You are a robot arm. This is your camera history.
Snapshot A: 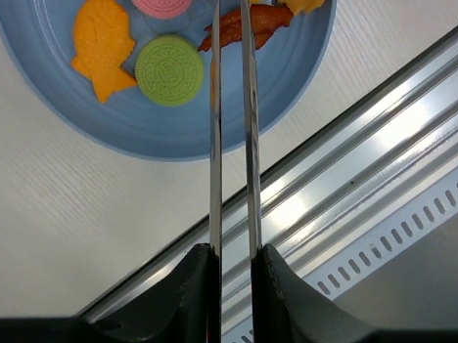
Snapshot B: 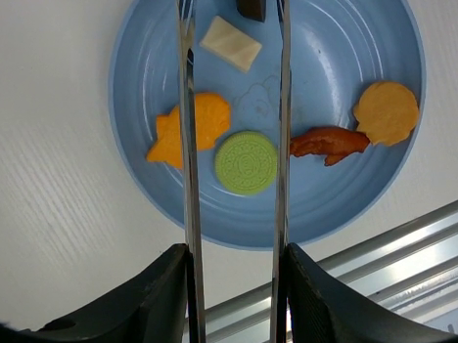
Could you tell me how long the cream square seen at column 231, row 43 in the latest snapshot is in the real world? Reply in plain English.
Somewhere around 3 centimeters.
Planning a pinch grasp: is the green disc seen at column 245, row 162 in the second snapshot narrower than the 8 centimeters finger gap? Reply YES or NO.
YES
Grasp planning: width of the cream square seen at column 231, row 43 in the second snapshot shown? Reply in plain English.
It measures about 2 centimeters.
